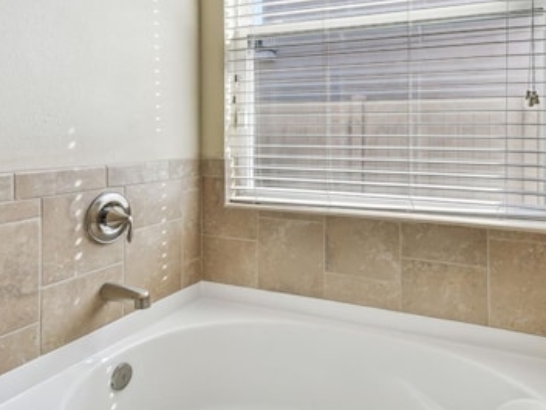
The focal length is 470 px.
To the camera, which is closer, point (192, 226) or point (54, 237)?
point (54, 237)

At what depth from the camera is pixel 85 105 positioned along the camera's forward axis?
1420 mm

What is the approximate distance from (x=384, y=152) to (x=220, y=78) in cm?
72

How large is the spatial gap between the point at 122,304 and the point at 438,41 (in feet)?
4.44

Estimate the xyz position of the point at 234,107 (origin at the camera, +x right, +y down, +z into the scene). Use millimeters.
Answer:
(-146, -386, 1841)

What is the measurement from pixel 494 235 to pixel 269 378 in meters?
0.90

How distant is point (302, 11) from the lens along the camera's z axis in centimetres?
167

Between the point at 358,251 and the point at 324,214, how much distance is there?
0.18m

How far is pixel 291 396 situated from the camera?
1.67 metres

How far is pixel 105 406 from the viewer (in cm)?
147

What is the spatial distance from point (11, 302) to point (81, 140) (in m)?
0.47

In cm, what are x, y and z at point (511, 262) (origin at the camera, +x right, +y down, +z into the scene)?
(75, 18, 142)

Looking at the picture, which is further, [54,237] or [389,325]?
[389,325]

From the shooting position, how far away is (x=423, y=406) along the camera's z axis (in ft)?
4.73

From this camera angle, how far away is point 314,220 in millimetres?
1732

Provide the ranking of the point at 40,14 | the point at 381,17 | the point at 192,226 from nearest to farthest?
1. the point at 40,14
2. the point at 381,17
3. the point at 192,226

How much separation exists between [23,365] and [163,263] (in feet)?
1.82

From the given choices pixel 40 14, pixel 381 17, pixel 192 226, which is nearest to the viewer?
pixel 40 14

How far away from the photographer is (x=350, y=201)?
1.66 metres

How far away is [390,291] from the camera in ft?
5.31

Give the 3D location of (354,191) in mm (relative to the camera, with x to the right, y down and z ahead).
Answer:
(297, -52, 1656)

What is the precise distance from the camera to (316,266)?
1746 millimetres

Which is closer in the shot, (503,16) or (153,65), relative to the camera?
(503,16)
